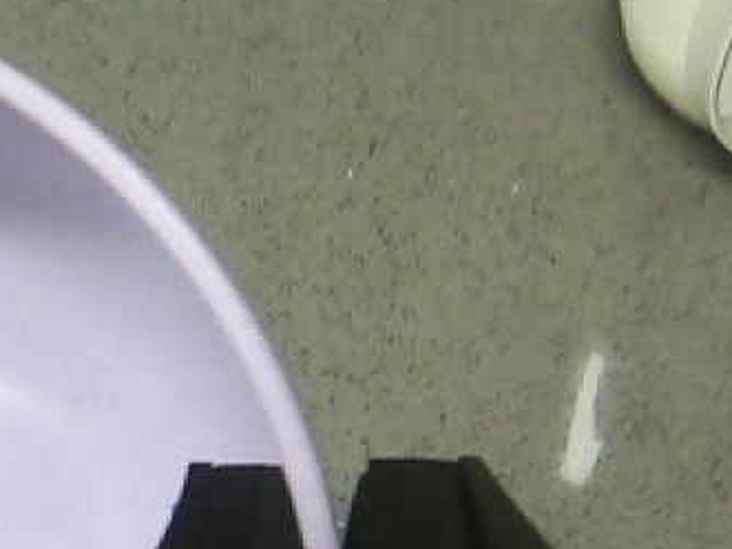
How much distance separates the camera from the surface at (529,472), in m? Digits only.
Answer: 0.405
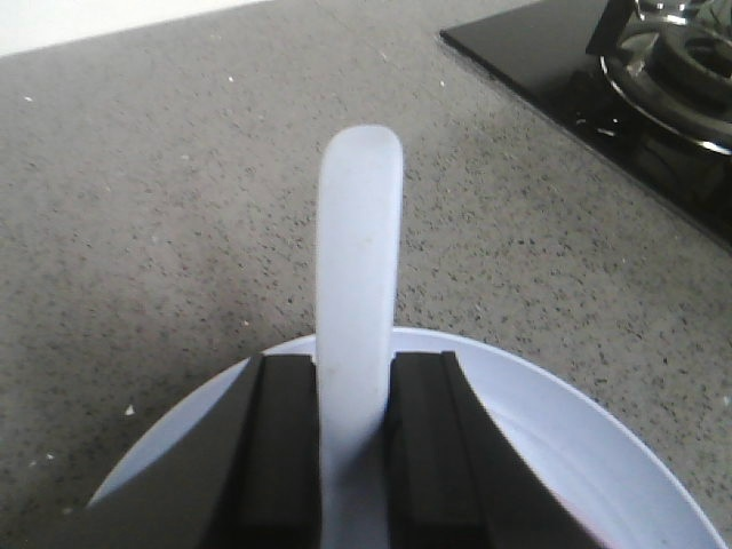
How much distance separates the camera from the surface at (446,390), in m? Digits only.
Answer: 0.094
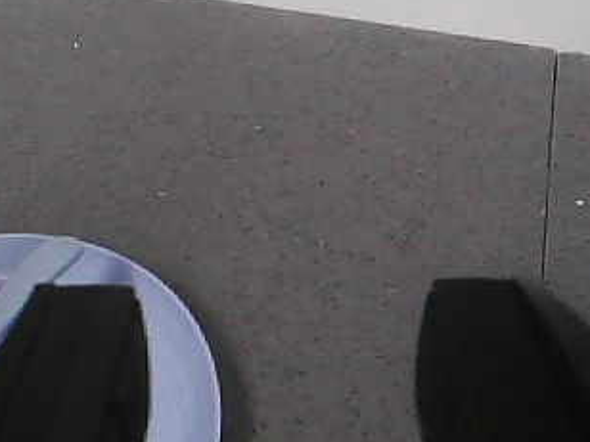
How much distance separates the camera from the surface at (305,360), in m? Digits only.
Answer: 0.486
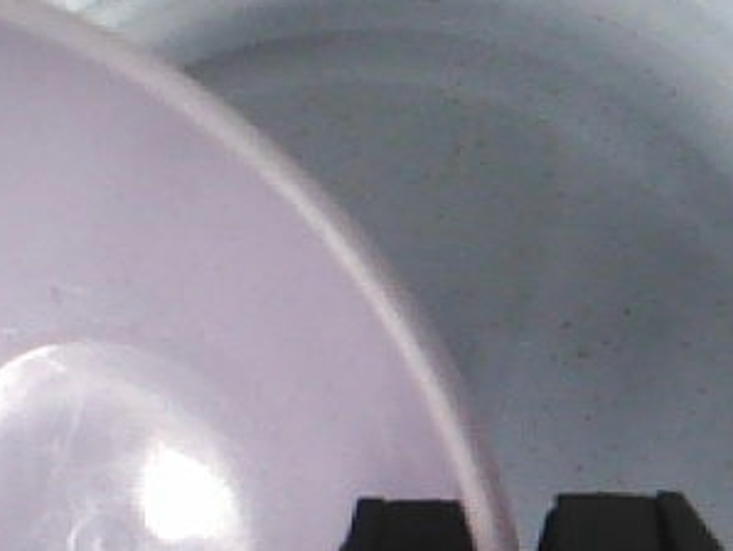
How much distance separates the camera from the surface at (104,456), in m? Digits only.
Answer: 0.171
